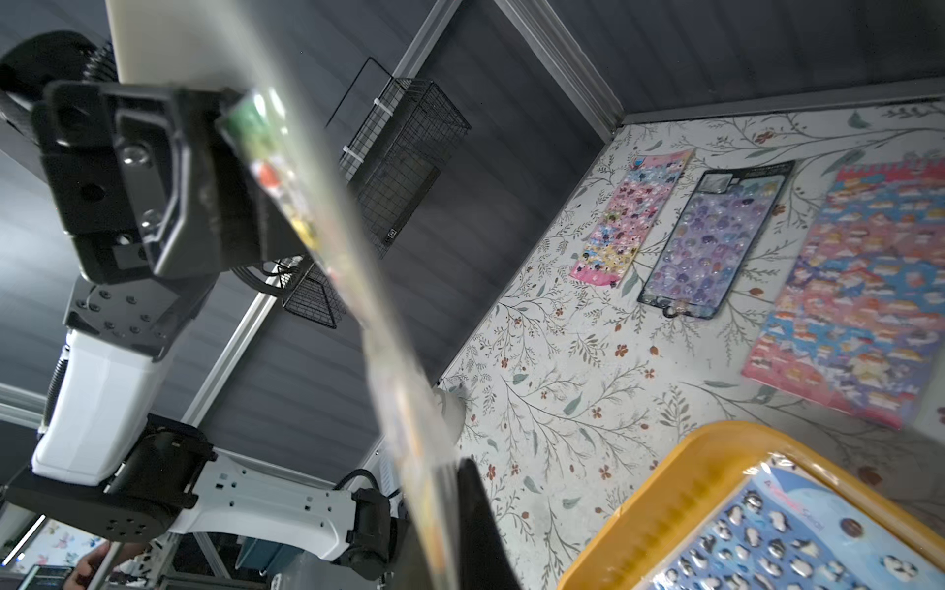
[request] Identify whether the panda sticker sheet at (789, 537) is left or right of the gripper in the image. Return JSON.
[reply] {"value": "right"}
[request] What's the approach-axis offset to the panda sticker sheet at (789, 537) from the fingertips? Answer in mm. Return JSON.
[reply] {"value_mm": 74}
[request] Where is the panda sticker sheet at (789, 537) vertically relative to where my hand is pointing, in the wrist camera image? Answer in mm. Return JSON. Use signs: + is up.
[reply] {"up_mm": -160}
